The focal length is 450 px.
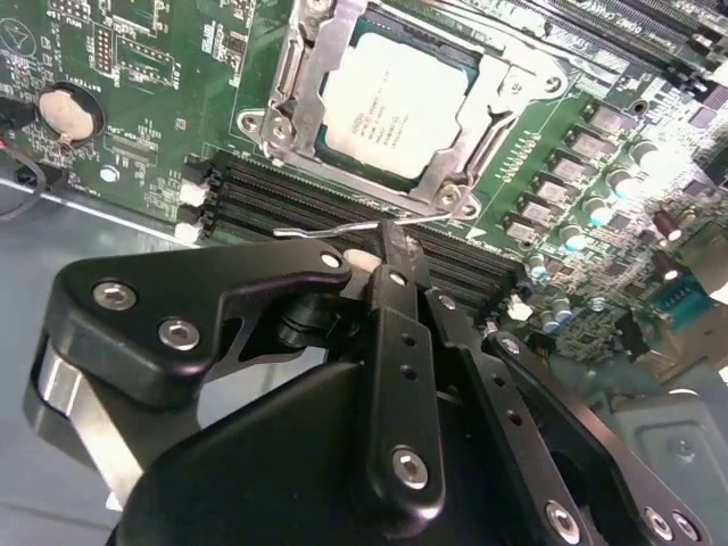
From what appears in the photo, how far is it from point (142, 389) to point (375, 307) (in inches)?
2.01

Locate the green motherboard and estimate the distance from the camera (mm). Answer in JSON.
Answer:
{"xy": [149, 80], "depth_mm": 166}

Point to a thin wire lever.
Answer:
(342, 228)

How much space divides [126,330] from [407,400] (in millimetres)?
45

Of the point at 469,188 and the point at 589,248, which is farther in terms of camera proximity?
the point at 589,248

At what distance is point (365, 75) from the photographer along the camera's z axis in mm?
151

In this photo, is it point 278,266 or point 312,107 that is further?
point 312,107

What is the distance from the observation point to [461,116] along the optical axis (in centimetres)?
15.7

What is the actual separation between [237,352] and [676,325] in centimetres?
21.0

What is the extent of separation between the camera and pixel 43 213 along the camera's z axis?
0.191 m

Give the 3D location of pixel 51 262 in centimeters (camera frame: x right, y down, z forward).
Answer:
(-12.3, -0.3, 17.7)

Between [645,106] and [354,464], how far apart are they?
0.160m

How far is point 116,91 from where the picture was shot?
0.170 meters

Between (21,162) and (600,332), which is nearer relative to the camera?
(21,162)

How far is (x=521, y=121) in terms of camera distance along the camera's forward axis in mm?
164

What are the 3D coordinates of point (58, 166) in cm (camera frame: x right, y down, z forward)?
(-13.3, -4.6, 19.5)

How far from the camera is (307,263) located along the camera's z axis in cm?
10.4

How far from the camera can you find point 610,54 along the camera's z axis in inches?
5.75

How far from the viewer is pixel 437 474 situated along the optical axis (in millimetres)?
64
